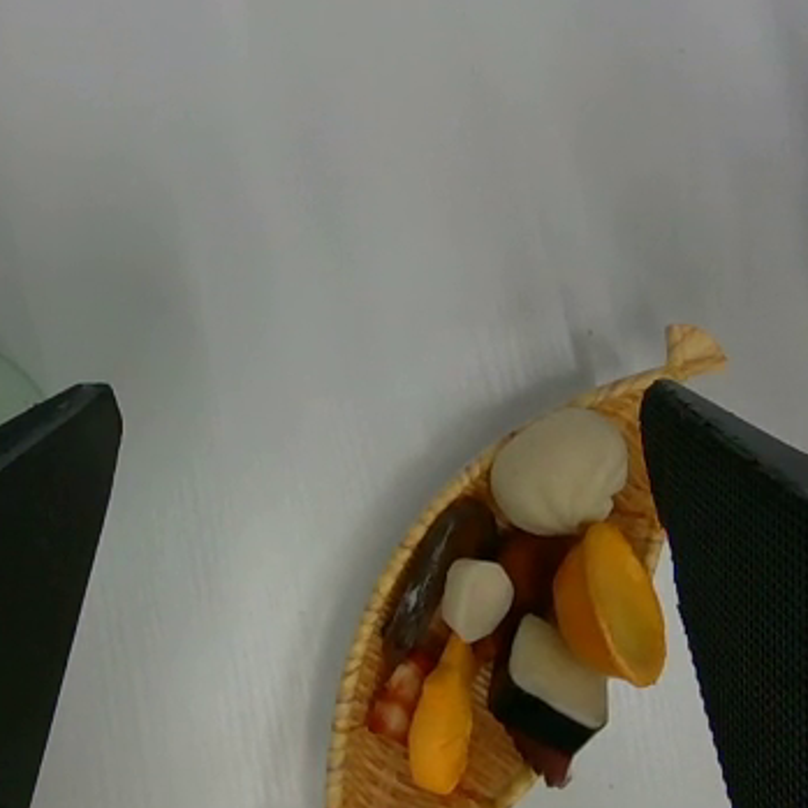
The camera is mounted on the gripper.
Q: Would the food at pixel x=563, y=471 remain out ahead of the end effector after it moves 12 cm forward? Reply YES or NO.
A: NO
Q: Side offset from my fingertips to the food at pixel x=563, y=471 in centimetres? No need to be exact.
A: Just about 8 cm to the right.
